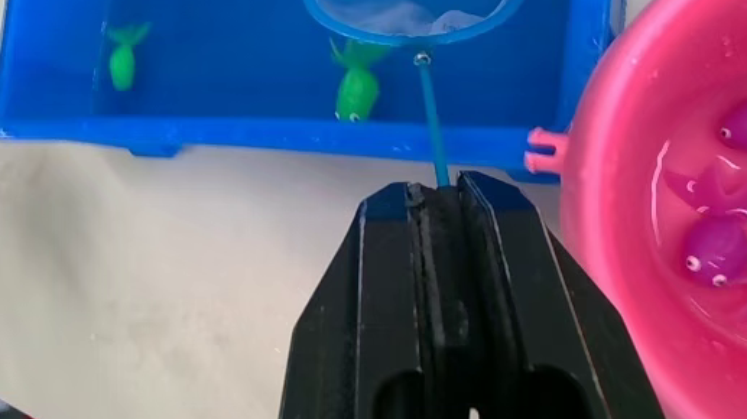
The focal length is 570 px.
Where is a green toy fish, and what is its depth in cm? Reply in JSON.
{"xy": [122, 64], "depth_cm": 30.2}
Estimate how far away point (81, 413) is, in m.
0.340
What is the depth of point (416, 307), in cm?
6.2
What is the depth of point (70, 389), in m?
0.347
